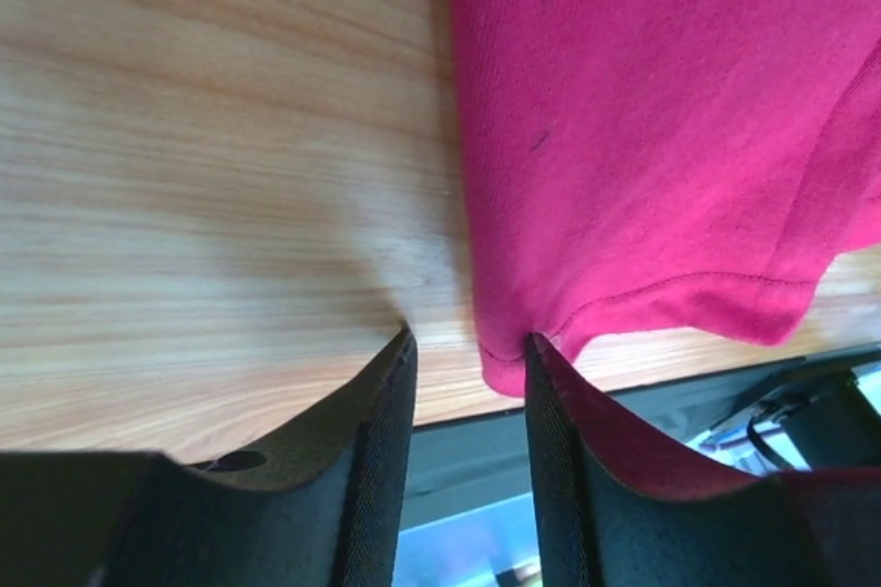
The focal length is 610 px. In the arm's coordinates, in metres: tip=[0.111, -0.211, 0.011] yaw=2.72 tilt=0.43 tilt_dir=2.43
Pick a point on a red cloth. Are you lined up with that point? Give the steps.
Red cloth: at (707, 74)
Where the gripper would land: (457, 323)
Error right in the image ≈ 0.044 m
Error up in the image ≈ 0.069 m
Image right, in the arm's axes = (cos(yaw), sin(yaw)) = (cos(2.72), sin(2.72)) = (-0.912, 0.409)
Image up, in the arm's axes = (-sin(yaw), cos(yaw)) = (-0.409, -0.912)
Move = error right × image right + error up × image up = 0.044 × (-0.912, 0.409) + 0.069 × (-0.409, -0.912) = (-0.068, -0.045) m
New position = tip + move = (0.111, -0.211) + (-0.068, -0.045) = (0.043, -0.256) m
Length of the move = √((-0.068)² + (-0.045)²) = 0.082 m
Lined up (within 0.02 m)? 0.082 ≥ 0.02, so no
